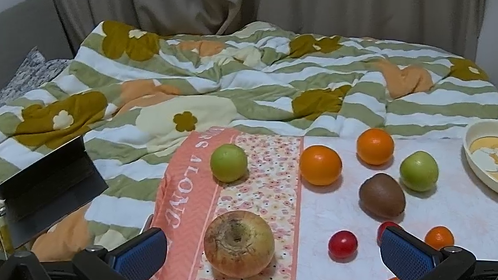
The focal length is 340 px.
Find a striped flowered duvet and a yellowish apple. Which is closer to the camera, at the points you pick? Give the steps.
Striped flowered duvet: pixel (257, 85), depth ≈ 103.6 cm
Yellowish apple: pixel (238, 243), depth ≈ 32.0 cm
Comparison: 32.0 < 103.6
Answer: yellowish apple
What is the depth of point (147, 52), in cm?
108.1
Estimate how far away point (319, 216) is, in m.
0.411
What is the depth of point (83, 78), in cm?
102.7
